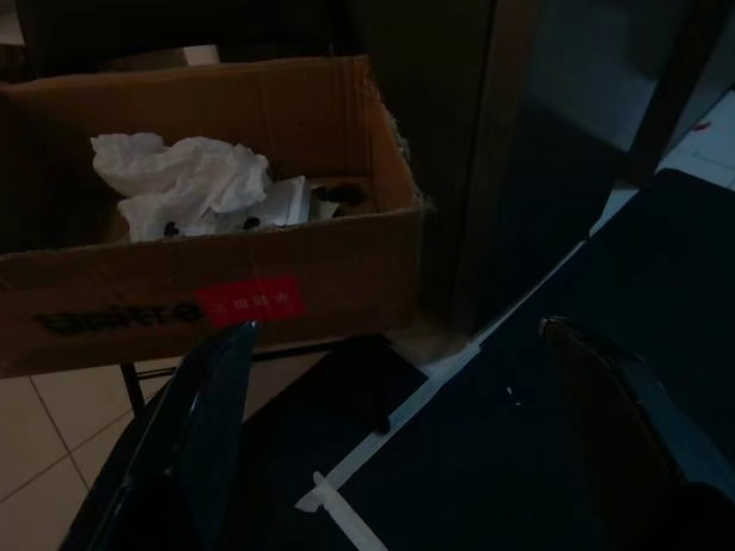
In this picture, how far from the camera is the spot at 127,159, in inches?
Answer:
~21 inches
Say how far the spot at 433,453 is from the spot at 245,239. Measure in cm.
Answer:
~60 centimeters
